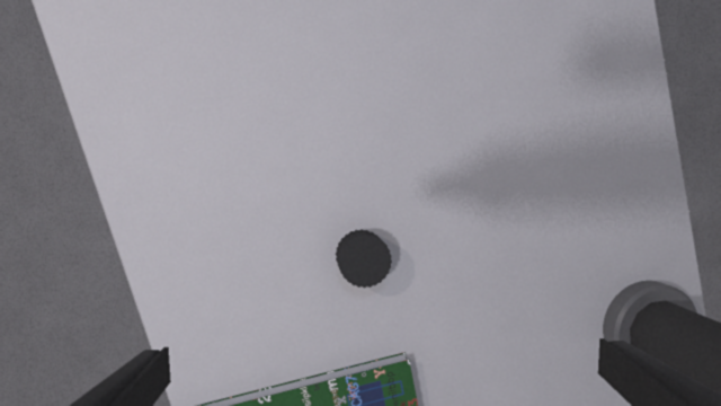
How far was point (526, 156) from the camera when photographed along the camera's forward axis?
44.9cm

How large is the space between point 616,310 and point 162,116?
447mm

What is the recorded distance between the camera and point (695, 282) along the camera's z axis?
0.49 m

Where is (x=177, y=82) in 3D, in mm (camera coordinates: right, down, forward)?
(-150, -98, 399)

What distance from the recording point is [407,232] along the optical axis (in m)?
0.44

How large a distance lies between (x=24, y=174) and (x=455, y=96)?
3.398ft

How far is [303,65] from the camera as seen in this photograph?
0.41 metres

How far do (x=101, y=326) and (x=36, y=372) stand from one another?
0.18 meters

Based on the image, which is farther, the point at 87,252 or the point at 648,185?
the point at 87,252

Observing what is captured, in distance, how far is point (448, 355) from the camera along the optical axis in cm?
46.0

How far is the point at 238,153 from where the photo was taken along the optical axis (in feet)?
1.35

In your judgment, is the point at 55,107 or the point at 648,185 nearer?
the point at 648,185

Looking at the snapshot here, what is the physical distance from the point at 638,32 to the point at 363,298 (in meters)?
0.35

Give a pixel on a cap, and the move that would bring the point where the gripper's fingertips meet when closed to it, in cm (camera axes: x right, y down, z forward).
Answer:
(363,258), offset (-0.4, 0.7, 28.4)

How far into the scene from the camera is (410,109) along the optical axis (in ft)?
1.41

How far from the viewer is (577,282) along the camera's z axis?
470 mm

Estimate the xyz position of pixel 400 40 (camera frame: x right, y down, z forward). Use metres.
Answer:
(0.034, -0.140, 0.421)

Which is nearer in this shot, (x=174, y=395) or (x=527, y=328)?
(x=174, y=395)
